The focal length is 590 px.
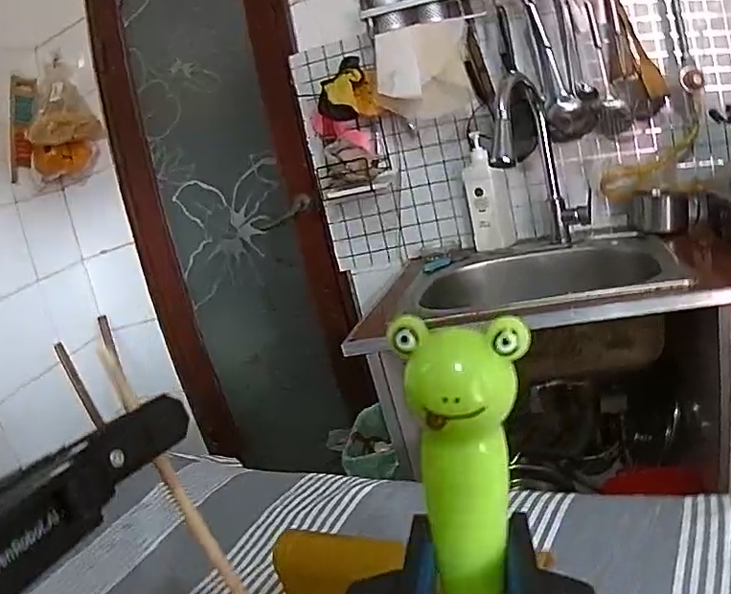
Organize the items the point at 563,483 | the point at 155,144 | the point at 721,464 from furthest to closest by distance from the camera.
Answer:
1. the point at 155,144
2. the point at 563,483
3. the point at 721,464

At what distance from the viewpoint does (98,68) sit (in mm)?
1594

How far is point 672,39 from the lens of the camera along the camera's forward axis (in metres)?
1.16

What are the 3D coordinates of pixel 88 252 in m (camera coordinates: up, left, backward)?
(0.167, 0.909, -1.782)

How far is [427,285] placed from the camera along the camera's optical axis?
119.2 cm

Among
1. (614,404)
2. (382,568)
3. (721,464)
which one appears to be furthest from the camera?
(614,404)

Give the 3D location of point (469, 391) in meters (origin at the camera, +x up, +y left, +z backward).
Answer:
(-0.014, -0.016, -0.088)

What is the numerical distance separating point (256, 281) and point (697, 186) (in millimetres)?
1191

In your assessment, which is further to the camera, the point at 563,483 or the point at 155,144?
the point at 155,144

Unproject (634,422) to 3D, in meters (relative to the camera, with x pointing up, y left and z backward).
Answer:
(-0.292, -0.642, -1.286)

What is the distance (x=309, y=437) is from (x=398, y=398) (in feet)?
2.77

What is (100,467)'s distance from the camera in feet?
0.49

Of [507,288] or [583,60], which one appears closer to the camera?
[507,288]

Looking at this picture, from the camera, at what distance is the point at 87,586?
1.496 ft

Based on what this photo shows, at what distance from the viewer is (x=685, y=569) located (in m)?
0.30

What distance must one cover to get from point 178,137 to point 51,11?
0.71m

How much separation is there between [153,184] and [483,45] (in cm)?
100.6

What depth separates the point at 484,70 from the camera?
1.28 metres

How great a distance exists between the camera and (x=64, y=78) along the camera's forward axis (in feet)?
5.28

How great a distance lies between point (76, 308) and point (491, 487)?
190.3cm

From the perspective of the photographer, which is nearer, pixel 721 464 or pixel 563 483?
pixel 721 464

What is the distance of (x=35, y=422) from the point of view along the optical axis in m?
1.49

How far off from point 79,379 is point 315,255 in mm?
836
